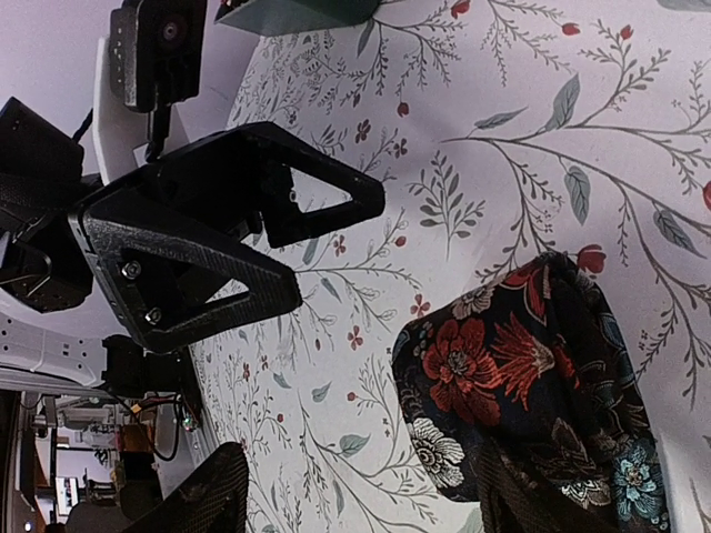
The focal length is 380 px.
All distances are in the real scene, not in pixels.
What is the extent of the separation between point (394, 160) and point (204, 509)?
19.6 cm

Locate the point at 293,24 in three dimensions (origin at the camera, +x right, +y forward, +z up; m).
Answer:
(-0.063, 0.326, 0.240)

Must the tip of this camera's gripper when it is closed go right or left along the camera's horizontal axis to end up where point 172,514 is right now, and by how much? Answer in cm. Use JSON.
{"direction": "left", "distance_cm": 3.7}

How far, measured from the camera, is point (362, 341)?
0.716 ft

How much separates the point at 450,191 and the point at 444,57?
8.4 centimetres

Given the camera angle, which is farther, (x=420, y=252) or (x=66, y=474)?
(x=66, y=474)

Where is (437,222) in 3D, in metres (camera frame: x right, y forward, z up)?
(0.040, 0.184, 0.020)

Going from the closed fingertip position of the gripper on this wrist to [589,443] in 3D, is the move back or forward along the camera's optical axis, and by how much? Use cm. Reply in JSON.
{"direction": "back", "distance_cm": 2.2}

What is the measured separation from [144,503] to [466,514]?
286.5 cm

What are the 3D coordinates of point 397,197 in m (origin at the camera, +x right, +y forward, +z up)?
(0.023, 0.210, 0.037)

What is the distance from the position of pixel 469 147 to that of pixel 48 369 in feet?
1.732

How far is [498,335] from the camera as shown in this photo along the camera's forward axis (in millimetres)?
90

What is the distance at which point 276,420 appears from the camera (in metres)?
0.294

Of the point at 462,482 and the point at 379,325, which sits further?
the point at 379,325

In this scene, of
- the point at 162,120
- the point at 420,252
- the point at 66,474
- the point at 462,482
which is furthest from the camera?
the point at 66,474

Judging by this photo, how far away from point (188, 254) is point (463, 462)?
106 millimetres

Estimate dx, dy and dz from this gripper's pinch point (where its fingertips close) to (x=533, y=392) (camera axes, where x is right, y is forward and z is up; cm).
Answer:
(4.0, -1.5, 2.2)

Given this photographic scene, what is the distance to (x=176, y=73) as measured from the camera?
128mm

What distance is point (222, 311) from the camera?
0.390ft

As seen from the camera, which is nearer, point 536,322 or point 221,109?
point 536,322

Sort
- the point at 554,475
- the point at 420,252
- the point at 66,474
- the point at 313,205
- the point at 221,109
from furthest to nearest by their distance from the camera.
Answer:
the point at 66,474 → the point at 221,109 → the point at 313,205 → the point at 420,252 → the point at 554,475

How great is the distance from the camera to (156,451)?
80.0 centimetres

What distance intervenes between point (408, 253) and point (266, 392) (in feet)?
0.640

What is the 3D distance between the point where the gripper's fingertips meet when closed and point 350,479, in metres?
0.141

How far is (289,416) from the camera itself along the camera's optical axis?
0.275 m

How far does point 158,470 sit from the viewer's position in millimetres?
808

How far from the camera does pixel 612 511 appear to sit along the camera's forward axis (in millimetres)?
90
